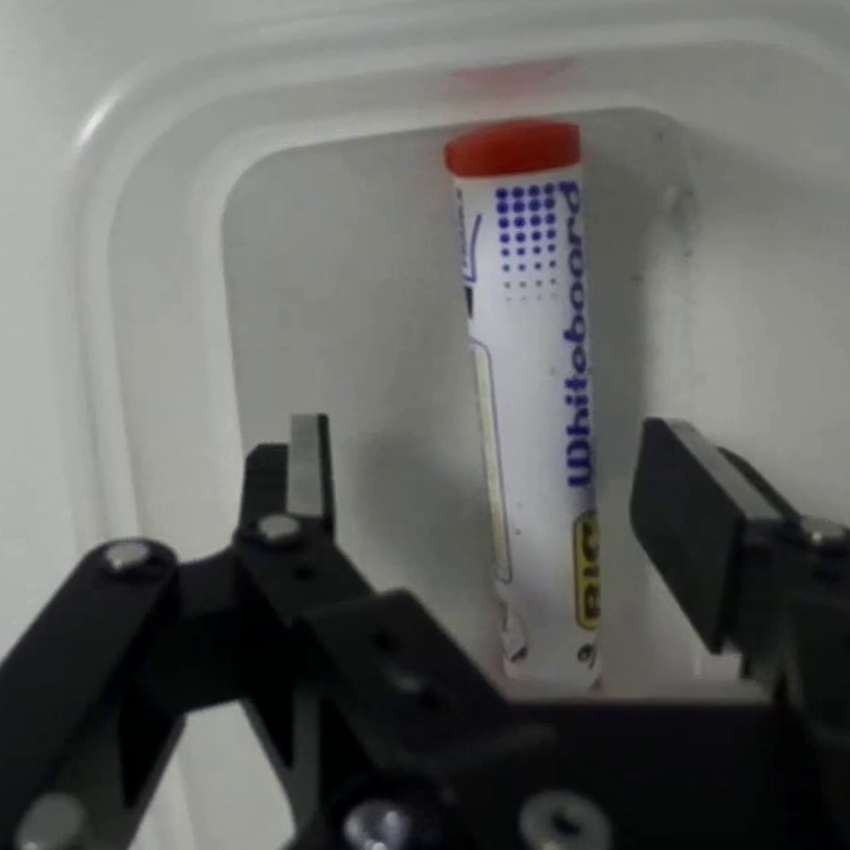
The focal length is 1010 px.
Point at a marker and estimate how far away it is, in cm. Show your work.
Pixel: (535, 384)
Edge pixels: (478, 410), (591, 405)
Span in the image = sqrt((591 - 478)^2 + (410 - 405)^2) = 113 px
Actual span: about 1.8 cm
Distance from the camera = focal length * actual span / span in the image = 1010 * 1.8 / 113 = 16.1 cm
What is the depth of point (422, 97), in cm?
16.9
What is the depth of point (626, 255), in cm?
17.5
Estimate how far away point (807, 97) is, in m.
0.17
